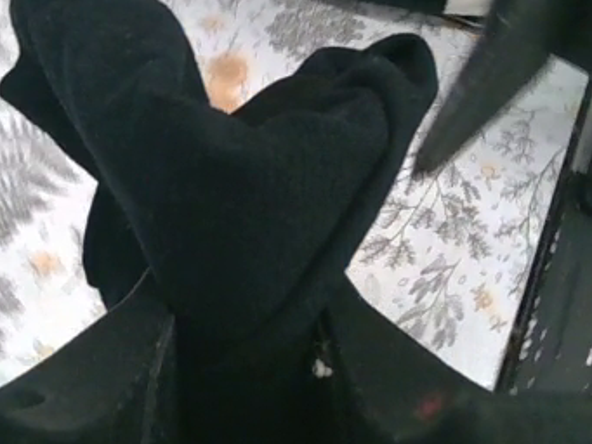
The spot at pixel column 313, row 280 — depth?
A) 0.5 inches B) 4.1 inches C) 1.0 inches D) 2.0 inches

B) 4.1 inches

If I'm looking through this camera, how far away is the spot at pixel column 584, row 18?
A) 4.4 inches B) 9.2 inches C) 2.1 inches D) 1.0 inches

B) 9.2 inches

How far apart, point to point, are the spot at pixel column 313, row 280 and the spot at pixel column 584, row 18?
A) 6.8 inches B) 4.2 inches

A) 6.8 inches

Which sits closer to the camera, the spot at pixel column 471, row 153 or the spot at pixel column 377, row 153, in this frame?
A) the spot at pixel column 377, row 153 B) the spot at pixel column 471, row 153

A) the spot at pixel column 377, row 153

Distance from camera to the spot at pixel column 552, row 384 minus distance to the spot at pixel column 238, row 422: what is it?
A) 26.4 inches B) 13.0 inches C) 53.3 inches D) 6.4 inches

B) 13.0 inches

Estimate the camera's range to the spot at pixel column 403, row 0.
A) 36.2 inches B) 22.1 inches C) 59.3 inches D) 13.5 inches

B) 22.1 inches

